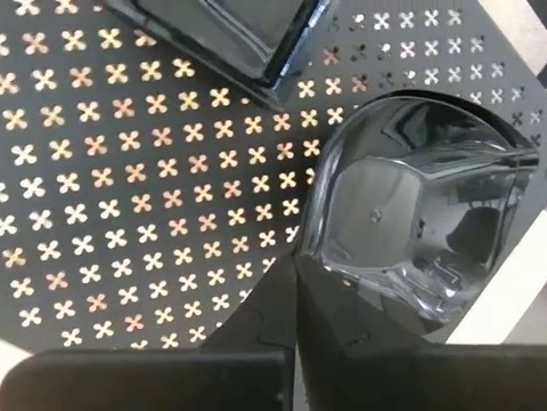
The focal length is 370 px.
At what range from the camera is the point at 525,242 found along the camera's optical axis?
37.4 cm

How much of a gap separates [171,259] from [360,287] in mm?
73

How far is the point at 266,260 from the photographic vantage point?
5.97 inches

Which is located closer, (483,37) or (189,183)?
(189,183)

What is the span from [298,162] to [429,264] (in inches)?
2.53

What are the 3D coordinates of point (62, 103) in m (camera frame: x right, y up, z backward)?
(-0.070, 0.034, -0.119)

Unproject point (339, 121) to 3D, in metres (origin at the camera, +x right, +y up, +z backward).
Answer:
(0.026, 0.034, -0.150)

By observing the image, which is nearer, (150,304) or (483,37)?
(150,304)

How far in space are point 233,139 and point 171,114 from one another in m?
0.024

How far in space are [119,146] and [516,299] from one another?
16.35 inches

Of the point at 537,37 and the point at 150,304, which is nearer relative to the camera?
the point at 150,304

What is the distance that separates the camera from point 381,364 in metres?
0.048

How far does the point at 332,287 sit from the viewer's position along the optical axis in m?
0.084

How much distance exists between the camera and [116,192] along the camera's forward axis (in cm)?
12.9

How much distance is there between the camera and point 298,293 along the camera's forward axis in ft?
0.273

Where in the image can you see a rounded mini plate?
(416, 228)

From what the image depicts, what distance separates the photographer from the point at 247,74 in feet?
0.399

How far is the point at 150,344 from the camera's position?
0.143 metres
